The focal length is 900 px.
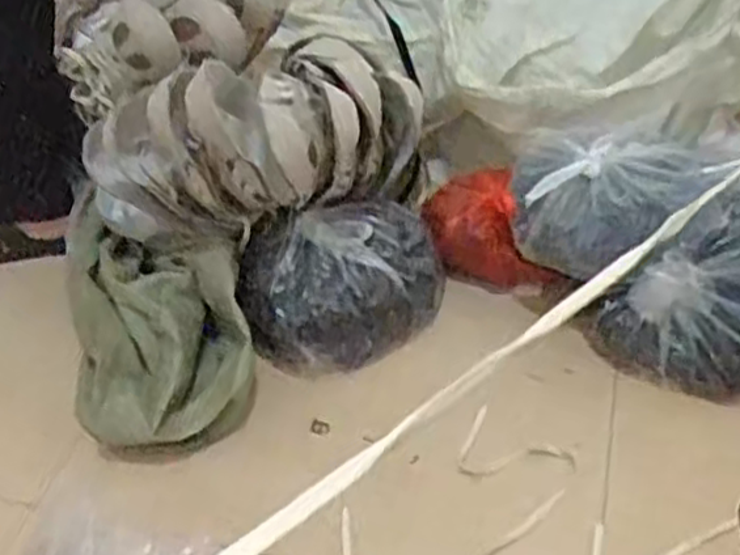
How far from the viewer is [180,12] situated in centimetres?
121.4

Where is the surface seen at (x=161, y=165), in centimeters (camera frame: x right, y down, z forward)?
(-26.7, -14.4, 114.1)

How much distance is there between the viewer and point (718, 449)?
1.061 m

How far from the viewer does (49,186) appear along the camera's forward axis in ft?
4.320

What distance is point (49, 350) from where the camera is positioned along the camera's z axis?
1.351m

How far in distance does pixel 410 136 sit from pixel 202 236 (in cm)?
30.5

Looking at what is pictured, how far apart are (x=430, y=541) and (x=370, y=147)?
490 millimetres

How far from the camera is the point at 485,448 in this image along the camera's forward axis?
3.243ft

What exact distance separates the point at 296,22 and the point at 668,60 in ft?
1.926

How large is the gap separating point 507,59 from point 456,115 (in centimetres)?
15.4

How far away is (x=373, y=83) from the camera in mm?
1105

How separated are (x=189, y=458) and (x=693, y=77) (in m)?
0.809

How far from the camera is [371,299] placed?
109.4cm

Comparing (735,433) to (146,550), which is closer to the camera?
(146,550)

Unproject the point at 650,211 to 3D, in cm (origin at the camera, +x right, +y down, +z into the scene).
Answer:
(32.7, -7.7, 106.2)

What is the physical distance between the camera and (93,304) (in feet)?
3.711

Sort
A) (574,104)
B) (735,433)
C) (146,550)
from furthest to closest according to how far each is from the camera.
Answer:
(574,104) → (735,433) → (146,550)

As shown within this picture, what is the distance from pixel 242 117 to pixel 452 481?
0.539m

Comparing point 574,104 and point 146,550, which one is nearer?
point 146,550

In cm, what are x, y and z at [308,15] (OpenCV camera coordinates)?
(-9.9, -42.3, 144.0)

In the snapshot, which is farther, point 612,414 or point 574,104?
point 574,104

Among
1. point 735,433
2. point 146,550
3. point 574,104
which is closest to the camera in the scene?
point 146,550

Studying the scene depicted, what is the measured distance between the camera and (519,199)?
3.595ft
